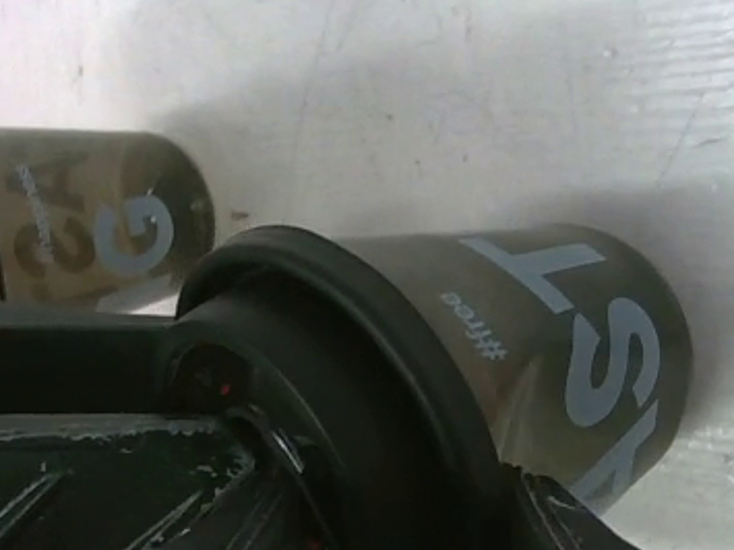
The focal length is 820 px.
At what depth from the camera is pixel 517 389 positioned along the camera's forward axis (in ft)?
0.46

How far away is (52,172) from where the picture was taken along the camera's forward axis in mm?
277

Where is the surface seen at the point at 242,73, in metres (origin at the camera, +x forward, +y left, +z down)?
(0.299, 0.044, -0.071)

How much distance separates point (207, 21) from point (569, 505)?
24.6 centimetres

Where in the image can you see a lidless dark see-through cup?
[63, 211]

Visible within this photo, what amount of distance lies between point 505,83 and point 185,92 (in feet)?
0.50

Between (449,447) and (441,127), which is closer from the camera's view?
(449,447)

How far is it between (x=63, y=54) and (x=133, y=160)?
0.12 meters

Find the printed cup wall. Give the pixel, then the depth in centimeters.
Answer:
[579,344], 15.5 centimeters

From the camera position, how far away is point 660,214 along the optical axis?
0.634ft

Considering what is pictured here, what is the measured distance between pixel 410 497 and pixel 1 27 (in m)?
0.40

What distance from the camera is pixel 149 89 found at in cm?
34.5

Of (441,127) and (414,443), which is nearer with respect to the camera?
(414,443)

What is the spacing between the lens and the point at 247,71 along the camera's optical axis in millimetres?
297

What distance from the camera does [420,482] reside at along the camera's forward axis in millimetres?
125

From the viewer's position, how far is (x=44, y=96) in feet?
1.36

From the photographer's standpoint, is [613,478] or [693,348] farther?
[693,348]

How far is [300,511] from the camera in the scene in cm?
12.3

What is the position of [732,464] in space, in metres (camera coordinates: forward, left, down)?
(0.190, -0.089, 0.046)
